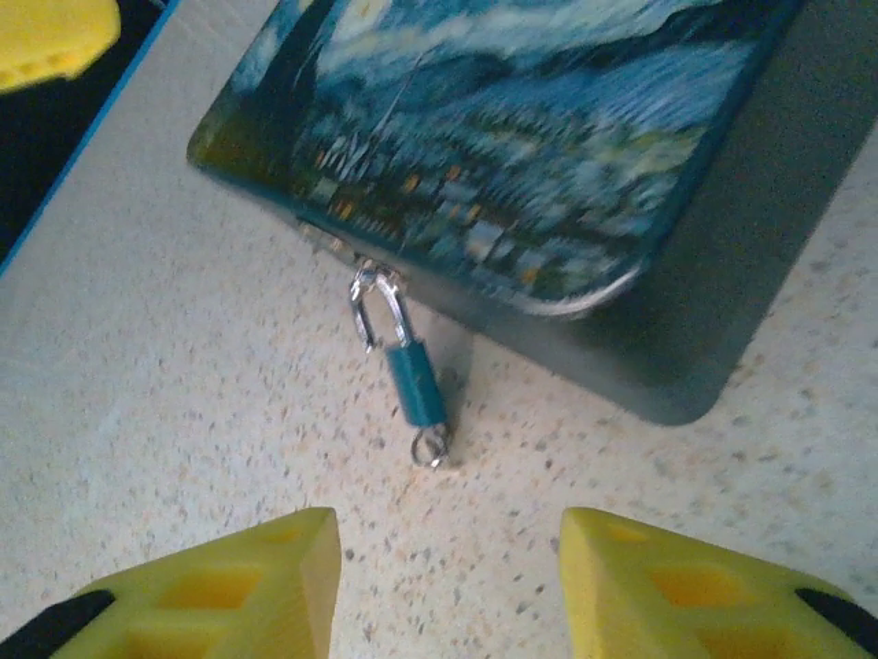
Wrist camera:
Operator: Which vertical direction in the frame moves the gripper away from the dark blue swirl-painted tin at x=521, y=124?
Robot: Down.
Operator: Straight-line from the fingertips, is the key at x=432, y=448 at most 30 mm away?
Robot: Nope.
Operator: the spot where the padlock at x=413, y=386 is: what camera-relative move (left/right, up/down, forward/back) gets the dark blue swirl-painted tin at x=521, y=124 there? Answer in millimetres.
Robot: Left 22 mm, down 53 mm, forward 56 mm.
